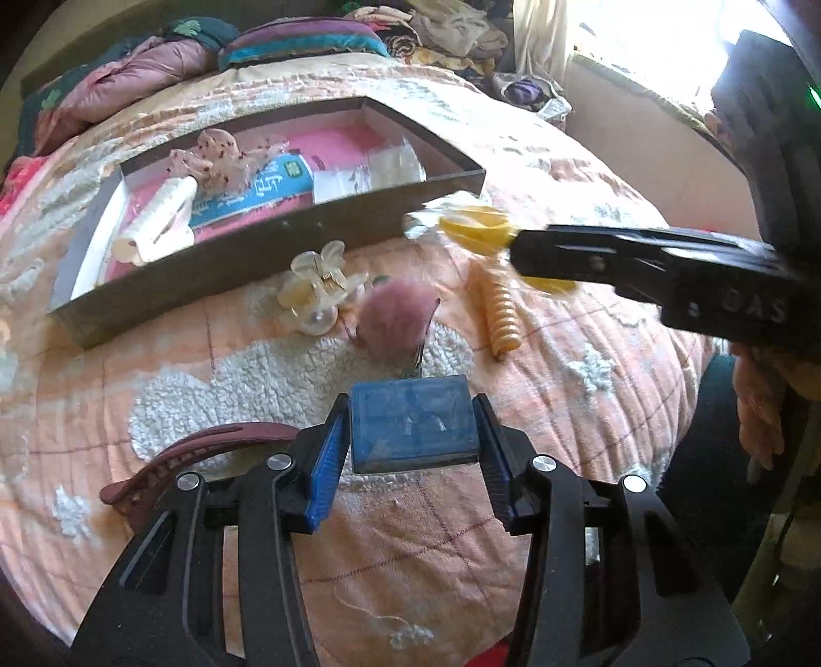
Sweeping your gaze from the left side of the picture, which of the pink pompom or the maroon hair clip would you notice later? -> The pink pompom
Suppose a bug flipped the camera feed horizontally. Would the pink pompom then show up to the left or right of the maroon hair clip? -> Left
